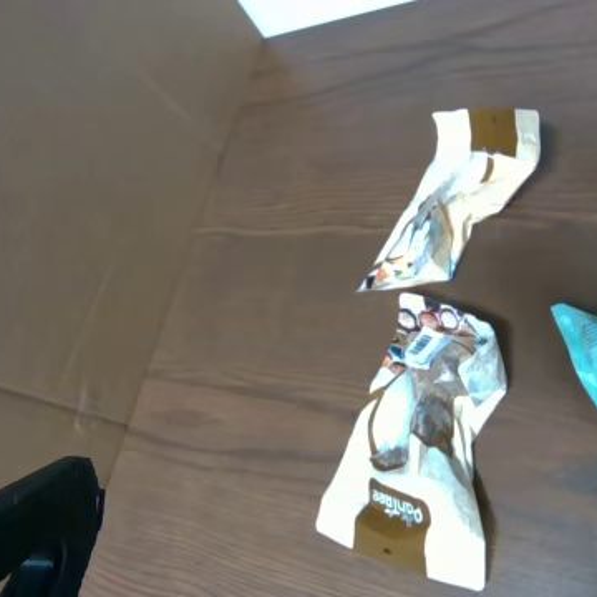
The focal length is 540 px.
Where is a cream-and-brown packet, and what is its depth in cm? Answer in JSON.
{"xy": [400, 506], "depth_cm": 42.1}
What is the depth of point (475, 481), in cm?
43.2
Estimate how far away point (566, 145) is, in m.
0.518
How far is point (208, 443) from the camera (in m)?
0.566
